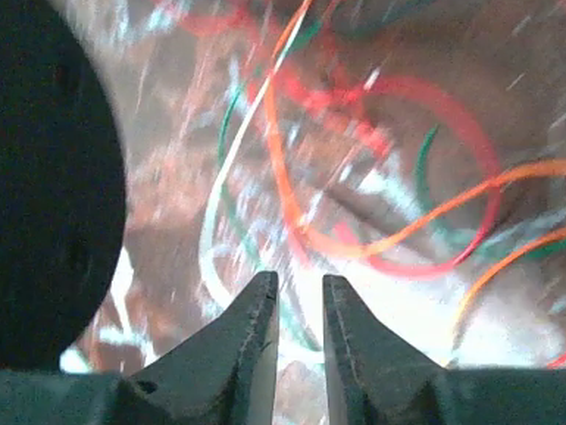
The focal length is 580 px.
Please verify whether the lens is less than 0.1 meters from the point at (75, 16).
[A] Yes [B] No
B

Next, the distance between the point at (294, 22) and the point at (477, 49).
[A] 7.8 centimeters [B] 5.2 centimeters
A

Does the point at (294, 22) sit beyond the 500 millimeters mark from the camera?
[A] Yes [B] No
B

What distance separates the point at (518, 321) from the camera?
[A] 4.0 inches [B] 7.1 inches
B

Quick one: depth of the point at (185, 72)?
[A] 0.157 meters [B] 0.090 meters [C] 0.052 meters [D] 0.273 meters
D

